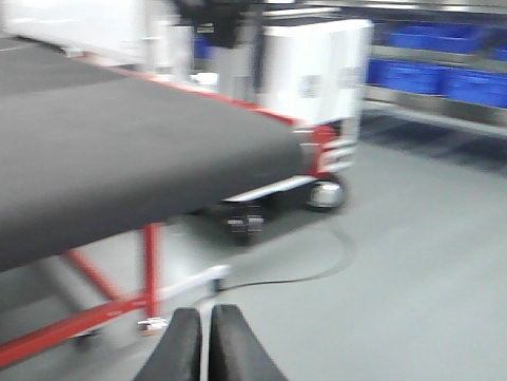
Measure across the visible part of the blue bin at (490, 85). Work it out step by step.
Physical size ~ 15.9 cm
Edge pixels: (489, 105), (492, 73)
Size in pixels = sqrt((492 - 489)**2 + (105 - 73)**2) = 32 px
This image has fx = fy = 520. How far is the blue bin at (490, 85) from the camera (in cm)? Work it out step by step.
Depth = focal length * physical size / size in pixels = 520 * 15.9 / 32 = 258.4 cm
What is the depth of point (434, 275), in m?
1.921
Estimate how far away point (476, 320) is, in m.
1.667
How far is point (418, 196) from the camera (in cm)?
259.7
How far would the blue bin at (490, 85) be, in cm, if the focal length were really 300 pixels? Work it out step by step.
Depth = focal length * physical size / size in pixels = 300 * 15.9 / 32 = 149.1 cm
